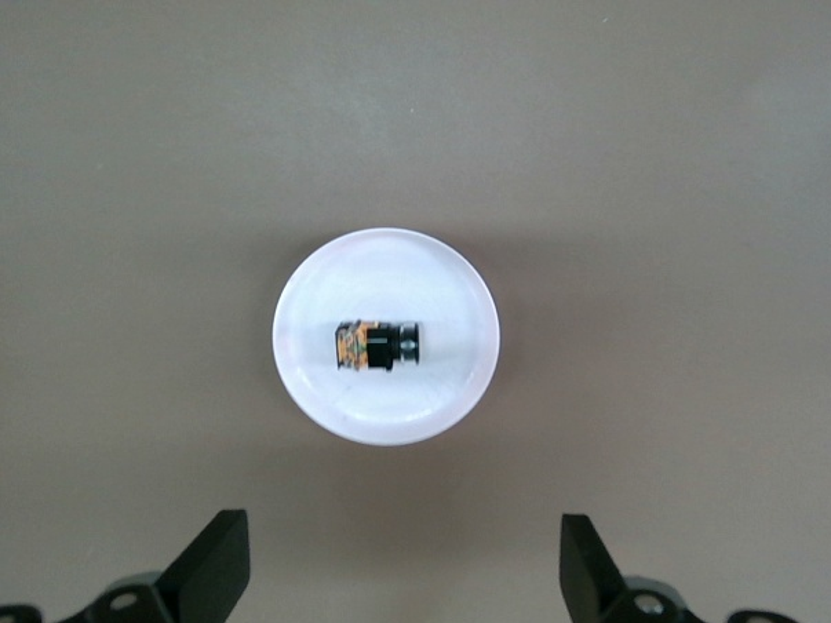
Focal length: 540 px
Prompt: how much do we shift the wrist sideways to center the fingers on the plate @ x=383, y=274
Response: Left by 0.036 meters

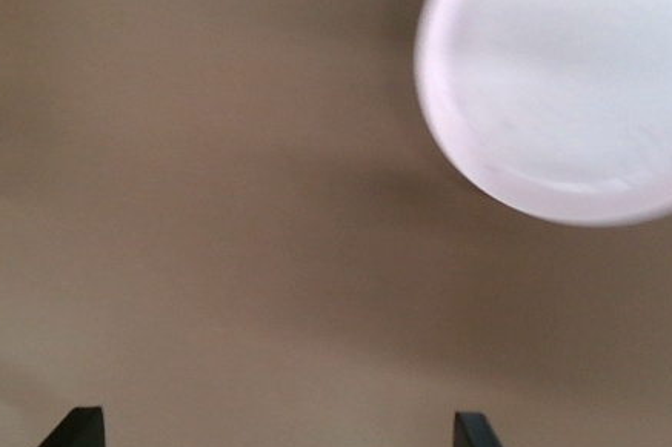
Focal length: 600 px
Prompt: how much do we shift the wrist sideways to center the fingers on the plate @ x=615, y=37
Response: Right by 0.165 meters

